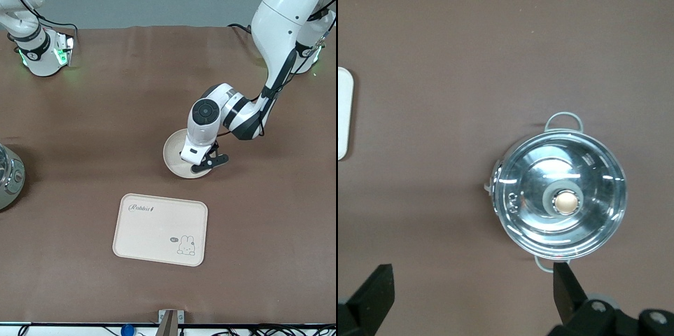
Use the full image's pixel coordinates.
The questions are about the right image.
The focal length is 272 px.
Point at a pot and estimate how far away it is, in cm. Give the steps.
Location: (563, 203)
Endpoints: (511, 238), (607, 148)
Apparent span = √((607 − 511)² + (238 − 148)²) = 132 px
Real span ≈ 23.8 cm
Depth = focal length × real span ÷ apparent span = 272 × 23.8 ÷ 132 = 49.0 cm
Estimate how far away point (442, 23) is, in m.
0.611
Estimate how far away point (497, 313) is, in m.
0.659
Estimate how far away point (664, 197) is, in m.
0.616
